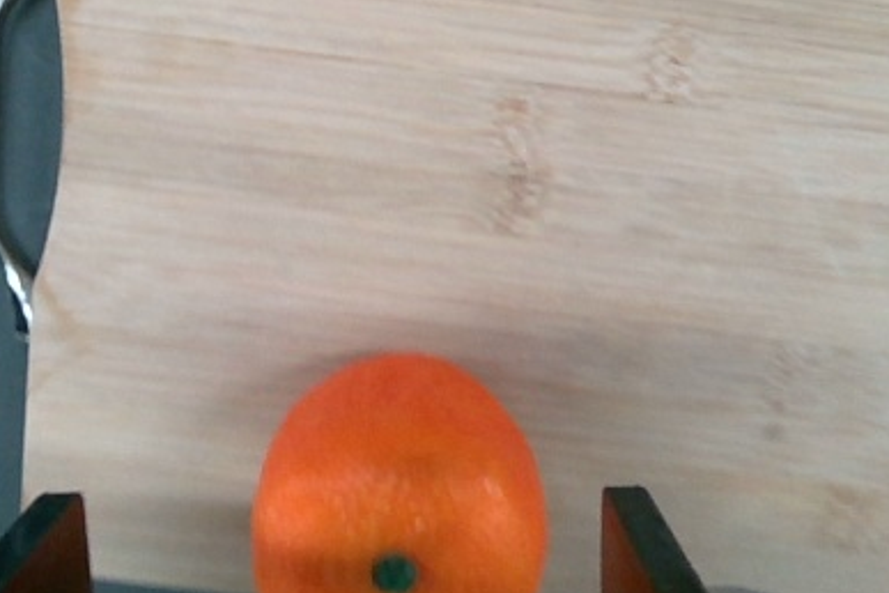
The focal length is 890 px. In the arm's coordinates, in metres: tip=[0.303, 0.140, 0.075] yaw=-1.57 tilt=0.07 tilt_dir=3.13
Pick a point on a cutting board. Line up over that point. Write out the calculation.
Cutting board: pixel (644, 54)
Where the gripper would land: (353, 507)
Error right in the image ≈ 0.071 m
Error up in the image ≈ 0.090 m
Image right, in the arm's axes = (cos(yaw), sin(yaw)) = (cos(-1.57), sin(-1.57)) = (0.001, -1.000)
Image up, in the arm's axes = (-sin(yaw), cos(yaw)) = (1.000, 0.001)
Move = error right × image right + error up × image up = 0.071 × (0.001, -1.000) + 0.090 × (1.000, 0.001) = (0.090, -0.071) m
Goal = tip + move = (0.303, 0.140) + (0.090, -0.071) = (0.393, 0.069) m
Length of the move = √(0.090² + (-0.071)²) = 0.115 m
Lined up already (within 0.02 m)? 0.115 ≥ 0.02, so no
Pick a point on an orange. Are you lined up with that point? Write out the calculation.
Orange: pixel (400, 499)
Where the gripper would land: (353, 507)
Error right in the image ≈ 0.010 m
Error up in the image ≈ 0.001 m
Image right, in the arm's axes = (cos(yaw), sin(yaw)) = (cos(-1.57), sin(-1.57)) = (0.001, -1.000)
Image up, in the arm's axes = (-sin(yaw), cos(yaw)) = (1.000, 0.001)
Move = error right × image right + error up × image up = 0.010 × (0.001, -1.000) + 0.001 × (1.000, 0.001) = (0.001, -0.010) m
Goal = tip + move = (0.303, 0.140) + (0.001, -0.010) = (0.304, 0.130) m
Length of the move = √(0.001² + (-0.010)²) = 0.010 m
Lined up (within 0.02 m)? 0.010 < 0.02, so yes
